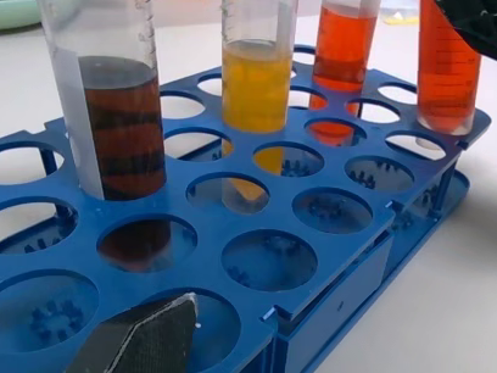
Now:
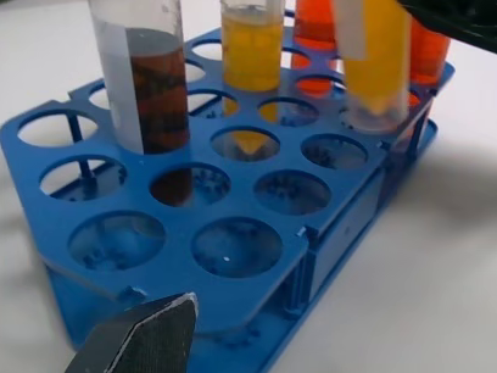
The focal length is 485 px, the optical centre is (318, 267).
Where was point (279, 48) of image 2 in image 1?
[287, 86]
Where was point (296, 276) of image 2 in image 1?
[264, 364]
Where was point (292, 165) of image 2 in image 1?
[278, 224]
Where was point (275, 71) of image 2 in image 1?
[281, 112]
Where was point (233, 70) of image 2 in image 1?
[232, 108]
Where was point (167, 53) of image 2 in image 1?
[137, 85]
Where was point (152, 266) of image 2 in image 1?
[68, 349]
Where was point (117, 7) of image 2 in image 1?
[72, 30]
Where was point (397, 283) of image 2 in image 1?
out of view
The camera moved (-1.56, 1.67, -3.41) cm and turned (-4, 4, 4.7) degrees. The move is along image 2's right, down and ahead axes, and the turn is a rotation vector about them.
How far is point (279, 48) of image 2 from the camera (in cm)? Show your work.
Same point in image 1: (287, 86)
Lens distortion: small
With the camera's turn undone = (287, 86) rotated by (4, -4, -4.7) degrees = (235, 49)
Shift in x = 235 − 279 = -44 px
Pixels from centre = 235 − 318 = -83 px
Depth = (focal length × move right − pixels from centre × move ahead) / shift = (485 × (-1.56) − (-83) × (-3.41)) / (-44) = (-756.6 − 283.03) / (-44) = -1039.63 / (-44) = 23.6 cm
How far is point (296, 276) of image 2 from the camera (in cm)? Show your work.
Same point in image 1: (264, 364)
Lens distortion: small
With the camera's turn undone = (264, 364) rotated by (4, -4, -4.7) degrees = (237, 335)
Shift in x = 237 − 296 = -59 px
Pixels from centre = 237 − 318 = -81 px
Depth = (focal length × move right − pixels from centre × move ahead) / shift = (485 × (-1.56) − (-81) × (-3.41)) / (-59) = (-756.6 − 276.21) / (-59) = -1032.81 / (-59) = 17.5 cm
